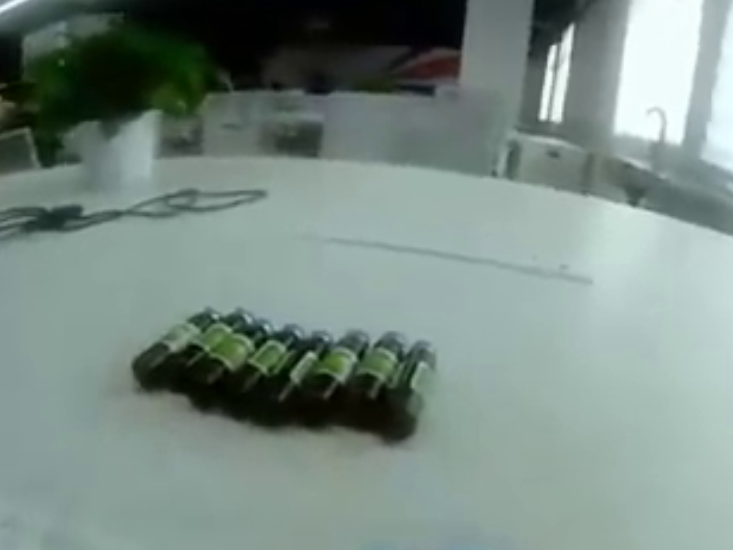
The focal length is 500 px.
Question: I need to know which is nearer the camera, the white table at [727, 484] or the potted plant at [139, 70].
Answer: white table

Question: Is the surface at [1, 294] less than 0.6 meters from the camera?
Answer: Yep

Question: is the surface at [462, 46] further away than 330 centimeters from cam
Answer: Yep

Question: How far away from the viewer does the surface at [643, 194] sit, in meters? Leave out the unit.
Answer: 1.740

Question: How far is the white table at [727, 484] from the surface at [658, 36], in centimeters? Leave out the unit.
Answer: 350.1

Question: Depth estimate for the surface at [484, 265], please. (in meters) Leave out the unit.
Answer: 0.454

